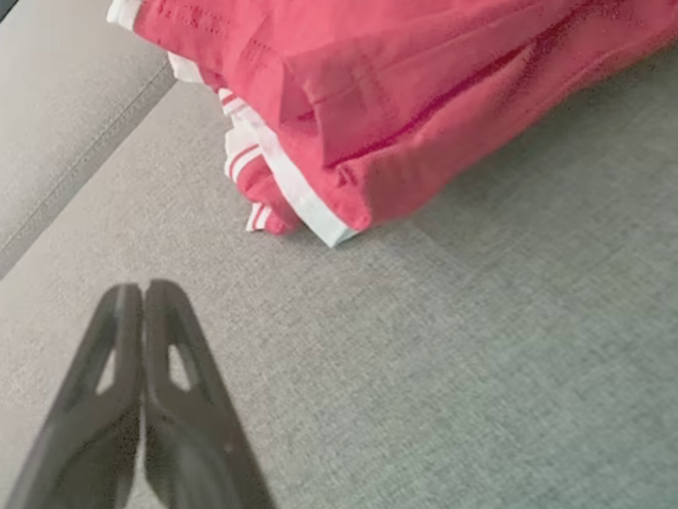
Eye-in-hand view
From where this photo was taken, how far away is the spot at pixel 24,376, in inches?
Looks like 11.9 inches.
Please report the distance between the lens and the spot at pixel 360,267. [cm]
Approximately 21.5 centimeters.
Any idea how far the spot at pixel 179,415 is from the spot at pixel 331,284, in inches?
Roughly 5.7 inches in a straight line.
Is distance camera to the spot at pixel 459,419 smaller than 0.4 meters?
Yep.
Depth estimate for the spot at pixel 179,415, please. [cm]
Depth: 7.5 centimeters.
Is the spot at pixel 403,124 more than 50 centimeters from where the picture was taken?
Nope.
